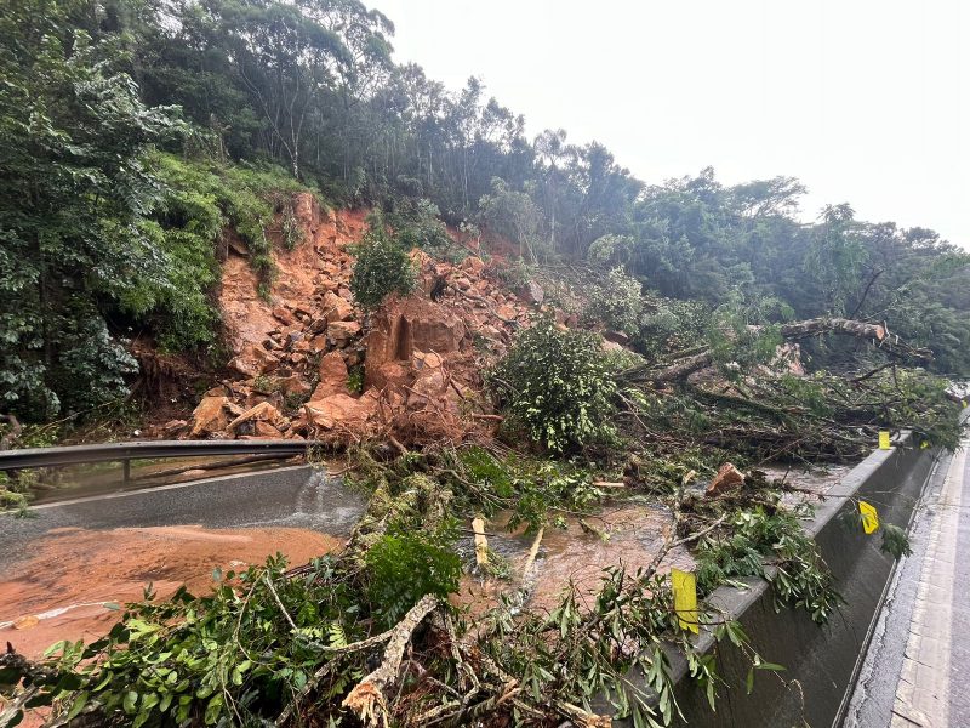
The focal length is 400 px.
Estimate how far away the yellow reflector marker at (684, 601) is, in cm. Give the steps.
Edge pixels: (682, 570), (687, 630)
Real span parallel to the image plane ≈ 26.4 cm
Span in pixels = √((687 − 682)² + (630 − 570)²) = 60 px
Depth = focal length × real span / span in pixels = 400 × 26.4 / 60 = 176.0 cm
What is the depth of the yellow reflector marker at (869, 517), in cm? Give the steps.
Edge pixels: (861, 500), (870, 534)
Real span parallel to the image plane ≈ 25.6 cm
Span in pixels = √((870 − 861)² + (534 − 500)²) = 35 px
Depth = focal length × real span / span in pixels = 400 × 25.6 / 35 = 292.6 cm
